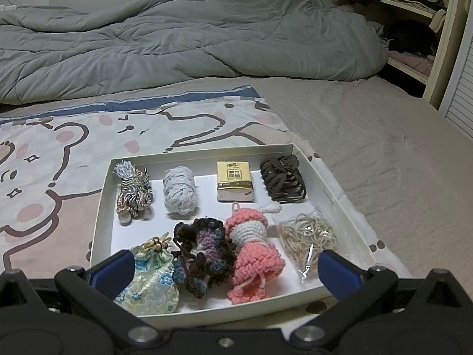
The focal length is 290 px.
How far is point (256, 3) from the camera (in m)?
1.030
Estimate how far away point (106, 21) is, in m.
0.930
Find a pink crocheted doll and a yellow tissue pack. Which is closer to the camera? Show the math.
Pink crocheted doll: pixel (253, 256), depth ≈ 29.3 cm
Yellow tissue pack: pixel (234, 181), depth ≈ 43.3 cm
Comparison: 29.3 < 43.3
Answer: pink crocheted doll
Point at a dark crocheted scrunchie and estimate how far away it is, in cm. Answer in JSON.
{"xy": [203, 256], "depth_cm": 27.9}
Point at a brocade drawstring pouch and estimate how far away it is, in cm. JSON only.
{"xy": [151, 282], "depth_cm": 28.6}
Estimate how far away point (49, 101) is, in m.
0.725
